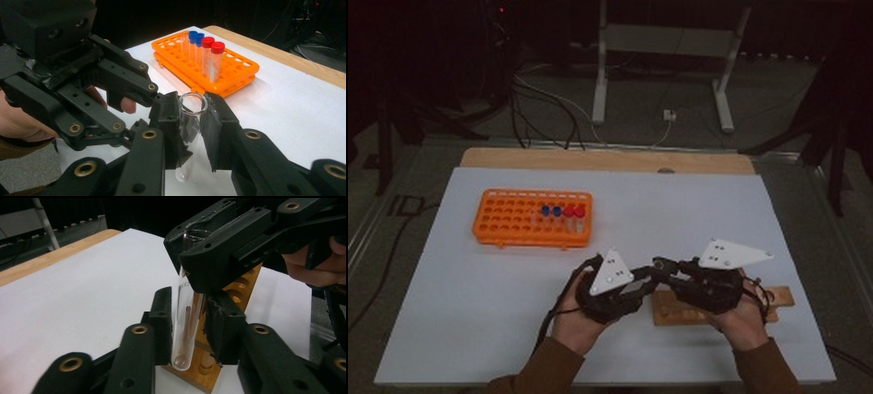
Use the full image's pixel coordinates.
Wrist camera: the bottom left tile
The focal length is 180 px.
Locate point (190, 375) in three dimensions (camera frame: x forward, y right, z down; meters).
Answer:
(0.201, 0.020, 0.090)

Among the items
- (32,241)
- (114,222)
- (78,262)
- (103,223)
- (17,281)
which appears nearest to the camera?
(17,281)

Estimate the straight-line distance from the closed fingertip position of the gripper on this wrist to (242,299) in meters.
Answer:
0.10

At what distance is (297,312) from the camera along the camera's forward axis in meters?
0.31

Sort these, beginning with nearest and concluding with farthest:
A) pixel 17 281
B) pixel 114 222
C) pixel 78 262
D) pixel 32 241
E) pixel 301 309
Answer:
pixel 301 309, pixel 17 281, pixel 78 262, pixel 114 222, pixel 32 241

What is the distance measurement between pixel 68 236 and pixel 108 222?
31.58 inches

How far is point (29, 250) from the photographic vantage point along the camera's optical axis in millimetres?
1660

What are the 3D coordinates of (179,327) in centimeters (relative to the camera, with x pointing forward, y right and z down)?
(9.7, 0.4, 1.7)

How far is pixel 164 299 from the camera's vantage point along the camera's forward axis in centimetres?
8.9

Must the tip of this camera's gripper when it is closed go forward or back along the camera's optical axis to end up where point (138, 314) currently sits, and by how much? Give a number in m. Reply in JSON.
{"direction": "forward", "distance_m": 0.175}

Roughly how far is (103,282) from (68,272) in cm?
8.9

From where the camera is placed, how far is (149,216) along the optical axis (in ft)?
3.83

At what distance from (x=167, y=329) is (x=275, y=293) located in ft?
1.09

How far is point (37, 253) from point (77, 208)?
0.78m

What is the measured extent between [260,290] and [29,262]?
1.756ft

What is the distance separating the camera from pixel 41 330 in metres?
0.26

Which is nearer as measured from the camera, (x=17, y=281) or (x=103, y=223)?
(x=17, y=281)

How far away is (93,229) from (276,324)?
7.392 ft

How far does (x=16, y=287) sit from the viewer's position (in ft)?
1.07

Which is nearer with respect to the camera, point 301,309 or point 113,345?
point 113,345

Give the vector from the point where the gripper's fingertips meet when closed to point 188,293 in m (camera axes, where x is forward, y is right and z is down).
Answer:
(-0.033, -0.003, -0.009)

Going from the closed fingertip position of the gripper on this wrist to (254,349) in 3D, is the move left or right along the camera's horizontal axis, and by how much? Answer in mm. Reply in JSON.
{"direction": "right", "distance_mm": 18}

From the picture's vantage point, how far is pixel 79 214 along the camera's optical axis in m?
2.09

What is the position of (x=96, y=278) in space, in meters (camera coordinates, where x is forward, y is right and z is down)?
(0.357, -0.154, -0.036)

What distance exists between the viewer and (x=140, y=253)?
0.44 m

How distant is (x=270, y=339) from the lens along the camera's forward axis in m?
0.07

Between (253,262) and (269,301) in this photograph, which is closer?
(253,262)
